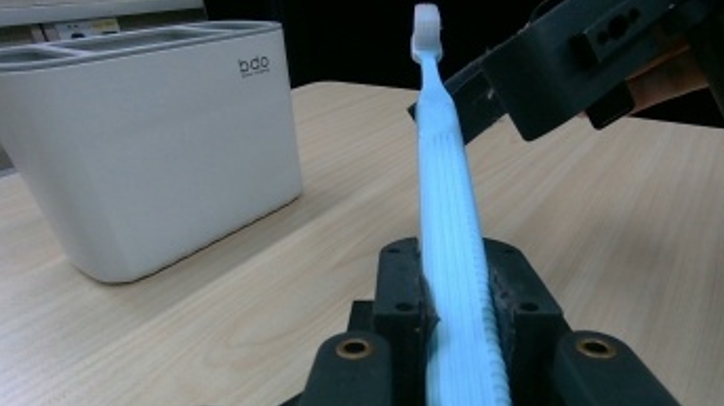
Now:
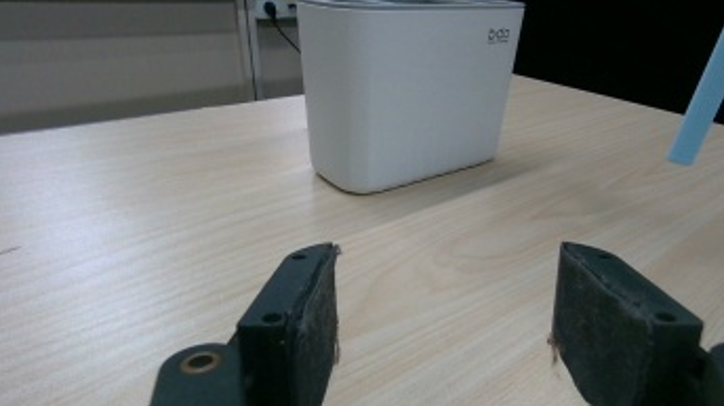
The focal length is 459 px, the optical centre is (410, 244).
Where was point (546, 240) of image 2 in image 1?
[345, 296]
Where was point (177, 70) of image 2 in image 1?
out of view
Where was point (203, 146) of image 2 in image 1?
out of view
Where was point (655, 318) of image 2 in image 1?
on the gripper
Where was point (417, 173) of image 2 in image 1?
[200, 239]
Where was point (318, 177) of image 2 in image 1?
[75, 270]
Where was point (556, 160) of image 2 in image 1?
[372, 182]
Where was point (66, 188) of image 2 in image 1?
out of view
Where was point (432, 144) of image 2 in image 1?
[208, 203]
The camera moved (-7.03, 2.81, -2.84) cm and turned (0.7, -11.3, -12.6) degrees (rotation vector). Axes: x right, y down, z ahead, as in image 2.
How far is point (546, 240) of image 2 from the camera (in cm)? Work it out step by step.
Match in image 1: (345, 296)
Lens distortion: small
Without the rotation = (345, 296) rotated by (-0.7, 11.3, 12.6) degrees = (425, 296)
Shift in x = 425 - 546 = -121 px
Pixels from centre = 425 - 410 = 15 px
Depth = (focal length · move right - pixels from centre · move ahead) / shift = (459 · (-7.03) - 15 · (-2.84)) / (-121) = (-3226.77 - (-42.6)) / (-121) = -3184.17 / (-121) = 26.3 cm
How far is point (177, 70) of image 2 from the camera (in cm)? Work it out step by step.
Match in image 1: out of view, so can't triangulate
Depth by eye ≈ 144.5 cm
